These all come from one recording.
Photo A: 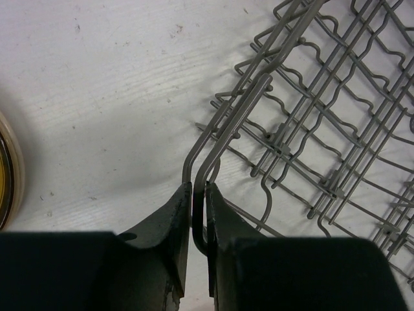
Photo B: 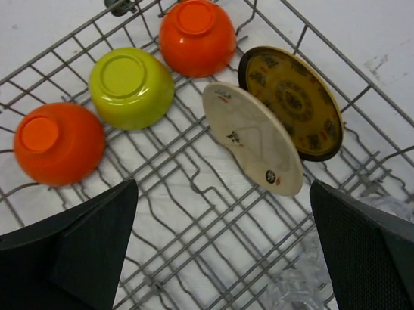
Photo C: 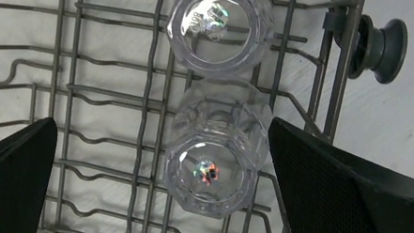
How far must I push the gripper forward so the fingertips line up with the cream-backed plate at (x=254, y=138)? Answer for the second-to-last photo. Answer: ~14.4 cm
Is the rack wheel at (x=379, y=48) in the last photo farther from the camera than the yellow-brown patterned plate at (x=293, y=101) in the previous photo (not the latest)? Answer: no
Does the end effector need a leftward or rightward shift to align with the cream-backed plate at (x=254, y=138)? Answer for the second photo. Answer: right
